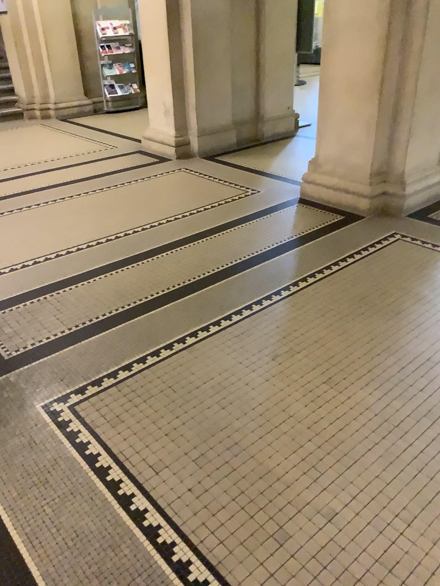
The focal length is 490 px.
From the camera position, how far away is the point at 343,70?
147 inches

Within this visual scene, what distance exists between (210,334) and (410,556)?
1354mm

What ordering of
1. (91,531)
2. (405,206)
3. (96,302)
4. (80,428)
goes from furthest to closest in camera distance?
1. (405,206)
2. (96,302)
3. (80,428)
4. (91,531)

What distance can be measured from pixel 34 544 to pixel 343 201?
3.35 metres

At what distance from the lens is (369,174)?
389 centimetres

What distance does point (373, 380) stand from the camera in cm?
218

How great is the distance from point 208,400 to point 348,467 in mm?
632

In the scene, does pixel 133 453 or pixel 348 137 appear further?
pixel 348 137

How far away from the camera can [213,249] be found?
3.47 metres

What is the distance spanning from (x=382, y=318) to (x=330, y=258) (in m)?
0.78

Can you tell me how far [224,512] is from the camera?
1.61 meters

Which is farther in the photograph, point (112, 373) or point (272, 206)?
point (272, 206)

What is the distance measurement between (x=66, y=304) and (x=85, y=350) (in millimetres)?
503

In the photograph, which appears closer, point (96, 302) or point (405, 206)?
point (96, 302)

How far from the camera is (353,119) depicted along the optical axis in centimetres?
381

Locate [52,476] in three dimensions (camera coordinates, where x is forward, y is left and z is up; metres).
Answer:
(1.77, 0.60, -0.69)

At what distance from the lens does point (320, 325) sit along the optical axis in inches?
101

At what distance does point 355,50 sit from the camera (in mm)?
3594

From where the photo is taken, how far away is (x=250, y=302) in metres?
2.80

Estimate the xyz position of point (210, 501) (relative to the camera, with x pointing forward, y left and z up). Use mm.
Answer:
(1647, 28, -727)

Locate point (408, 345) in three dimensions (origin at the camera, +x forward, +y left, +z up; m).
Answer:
(2.38, -0.92, -0.29)

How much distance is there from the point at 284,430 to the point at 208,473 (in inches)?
14.1

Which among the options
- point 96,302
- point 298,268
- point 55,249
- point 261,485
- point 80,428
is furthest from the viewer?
point 55,249
